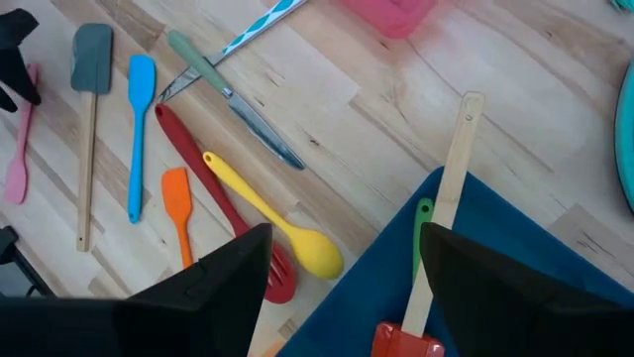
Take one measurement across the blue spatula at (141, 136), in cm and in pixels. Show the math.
True span ≈ 19.1 cm
Edges: (141, 209), (142, 55)
Span in the image = √((142 - 141)² + (209 - 55)²) = 154 px
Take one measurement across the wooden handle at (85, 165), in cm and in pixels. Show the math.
True span ≈ 21.4 cm
Edges: (82, 251), (89, 92)
Span in the image = √((89 - 82)² + (251 - 92)²) = 159 px
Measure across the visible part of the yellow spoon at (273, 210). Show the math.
True span ≈ 17.4 cm
Edges: (227, 164), (338, 275)
Span in the image = √((338 - 227)² + (275 - 164)²) = 157 px
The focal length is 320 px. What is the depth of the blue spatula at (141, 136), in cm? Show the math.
Depth = focal length × true span / span in the image = 320 × 19.1 / 154 = 39.7 cm
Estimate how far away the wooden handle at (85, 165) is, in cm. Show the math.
Depth = focal length × true span / span in the image = 320 × 21.4 / 159 = 43.1 cm
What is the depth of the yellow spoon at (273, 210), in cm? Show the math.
Depth = focal length × true span / span in the image = 320 × 17.4 / 157 = 35.5 cm
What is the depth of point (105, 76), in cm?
40.3
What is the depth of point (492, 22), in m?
0.286
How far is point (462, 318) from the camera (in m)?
0.082
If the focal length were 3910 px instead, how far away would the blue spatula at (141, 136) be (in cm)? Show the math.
Depth = focal length × true span / span in the image = 3910 × 19.1 / 154 = 484.9 cm
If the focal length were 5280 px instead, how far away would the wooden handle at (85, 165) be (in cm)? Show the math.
Depth = focal length × true span / span in the image = 5280 × 21.4 / 159 = 710.6 cm
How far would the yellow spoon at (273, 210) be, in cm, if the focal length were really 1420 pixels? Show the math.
Depth = focal length × true span / span in the image = 1420 × 17.4 / 157 = 157.4 cm
